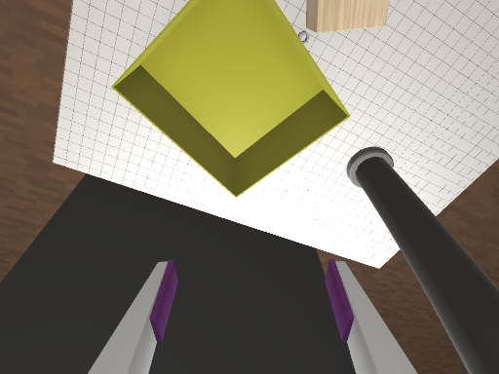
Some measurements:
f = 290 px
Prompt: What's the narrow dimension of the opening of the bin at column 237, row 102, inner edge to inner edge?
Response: 205 millimeters

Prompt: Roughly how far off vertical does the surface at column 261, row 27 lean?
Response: 90 deg

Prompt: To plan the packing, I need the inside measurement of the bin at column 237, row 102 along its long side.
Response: 229 millimeters

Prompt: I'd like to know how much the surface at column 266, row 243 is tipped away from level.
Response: 90 deg

